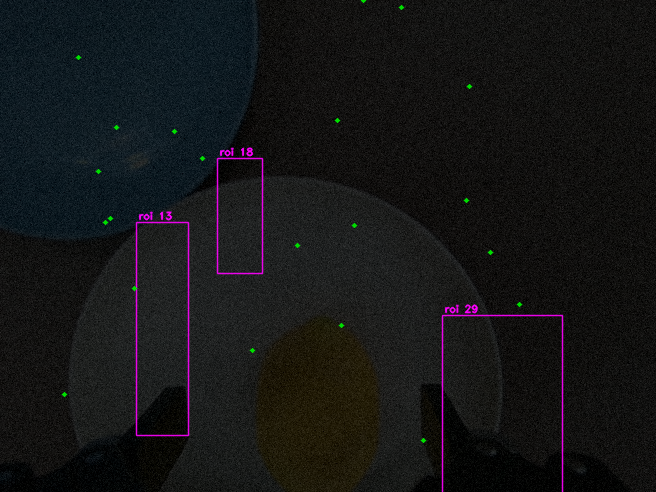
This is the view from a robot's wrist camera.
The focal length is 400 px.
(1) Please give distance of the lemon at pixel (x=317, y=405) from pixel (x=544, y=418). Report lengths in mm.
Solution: 156 millimetres
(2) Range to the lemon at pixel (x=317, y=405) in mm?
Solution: 188 millimetres
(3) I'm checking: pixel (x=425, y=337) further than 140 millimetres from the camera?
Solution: Yep
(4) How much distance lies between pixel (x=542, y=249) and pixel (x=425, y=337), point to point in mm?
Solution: 89 millimetres
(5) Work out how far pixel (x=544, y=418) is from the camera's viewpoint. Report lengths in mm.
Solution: 246 millimetres
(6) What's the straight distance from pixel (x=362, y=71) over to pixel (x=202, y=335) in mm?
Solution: 174 millimetres
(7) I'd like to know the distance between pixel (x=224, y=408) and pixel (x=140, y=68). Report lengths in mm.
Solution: 197 millimetres
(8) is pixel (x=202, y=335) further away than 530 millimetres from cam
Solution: Nope
